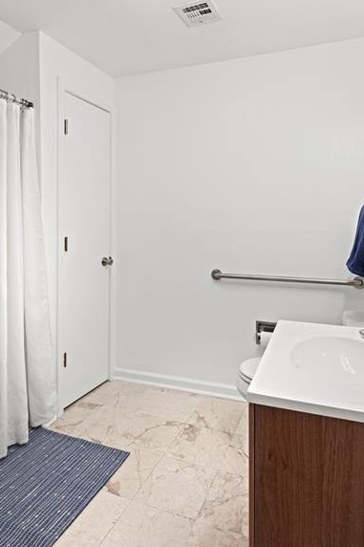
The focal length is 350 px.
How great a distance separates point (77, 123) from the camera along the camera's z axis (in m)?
2.31

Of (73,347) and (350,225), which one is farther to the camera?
(73,347)

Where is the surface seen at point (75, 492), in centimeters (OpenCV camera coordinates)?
(-48, 99, 171)

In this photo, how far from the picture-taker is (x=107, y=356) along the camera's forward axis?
9.27ft

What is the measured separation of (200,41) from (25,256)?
1666 mm

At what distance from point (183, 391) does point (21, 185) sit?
177cm

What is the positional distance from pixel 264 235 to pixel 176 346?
106cm

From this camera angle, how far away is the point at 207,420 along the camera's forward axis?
2.26 meters

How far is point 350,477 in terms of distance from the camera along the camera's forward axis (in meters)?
0.83

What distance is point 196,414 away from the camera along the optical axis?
7.66 feet

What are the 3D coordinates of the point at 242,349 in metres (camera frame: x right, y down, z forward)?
(0.43, 0.52, 2.44)

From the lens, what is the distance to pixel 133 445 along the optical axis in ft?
6.73

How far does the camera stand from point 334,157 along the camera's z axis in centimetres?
204

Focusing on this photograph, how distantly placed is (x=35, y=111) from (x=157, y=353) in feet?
6.02

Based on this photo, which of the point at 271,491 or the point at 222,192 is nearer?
the point at 271,491

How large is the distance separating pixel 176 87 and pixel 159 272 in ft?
4.45

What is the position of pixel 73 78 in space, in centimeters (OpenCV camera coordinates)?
(-72, -129, 224)

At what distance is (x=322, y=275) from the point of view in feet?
7.06

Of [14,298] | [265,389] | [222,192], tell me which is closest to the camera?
[265,389]

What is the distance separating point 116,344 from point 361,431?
225 cm

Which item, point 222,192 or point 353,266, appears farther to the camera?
point 222,192

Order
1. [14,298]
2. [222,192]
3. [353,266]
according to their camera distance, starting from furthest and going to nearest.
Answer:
[222,192] > [14,298] > [353,266]

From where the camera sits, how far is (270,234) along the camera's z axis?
2263 millimetres
